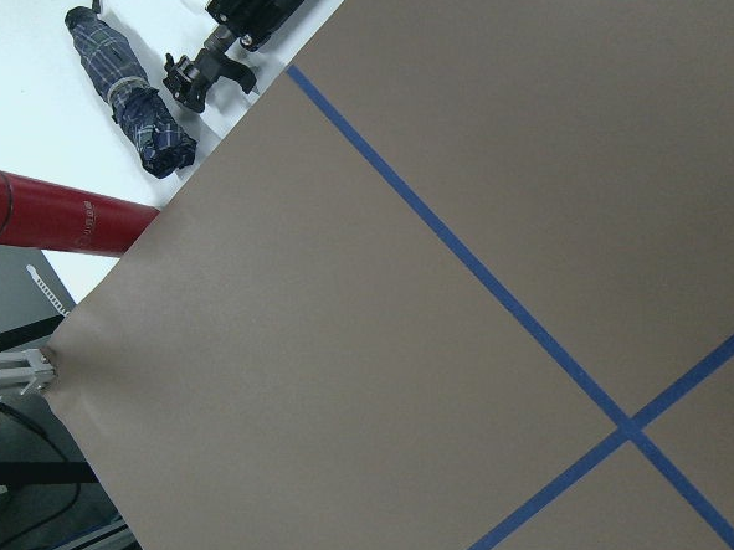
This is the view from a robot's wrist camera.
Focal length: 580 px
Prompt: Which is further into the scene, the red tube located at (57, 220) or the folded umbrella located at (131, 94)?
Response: The folded umbrella

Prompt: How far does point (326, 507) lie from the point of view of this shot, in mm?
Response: 471mm

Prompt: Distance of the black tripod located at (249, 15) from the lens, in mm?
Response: 594mm

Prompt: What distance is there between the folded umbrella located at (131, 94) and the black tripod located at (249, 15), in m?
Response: 0.157m

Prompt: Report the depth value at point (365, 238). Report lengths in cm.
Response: 47.2cm

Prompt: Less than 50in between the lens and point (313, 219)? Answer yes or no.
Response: Yes

